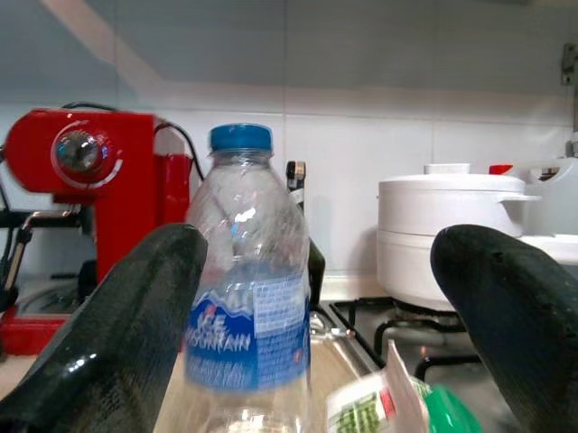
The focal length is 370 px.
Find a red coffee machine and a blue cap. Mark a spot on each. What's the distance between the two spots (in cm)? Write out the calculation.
Red coffee machine: at (109, 162), depth ≈ 40.6 cm
Blue cap: at (236, 135), depth ≈ 16.9 cm
Offset in the image plane ≈ 17.8 cm
Depth offset = 40.6 - 16.9 = 23.7 cm
Straight-line distance = √(offset in the image plane² + depth offset²) = √(17.8² + 23.7²) = 29.6 cm
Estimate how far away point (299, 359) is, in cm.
16.4
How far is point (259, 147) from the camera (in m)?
0.17
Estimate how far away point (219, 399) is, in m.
0.16
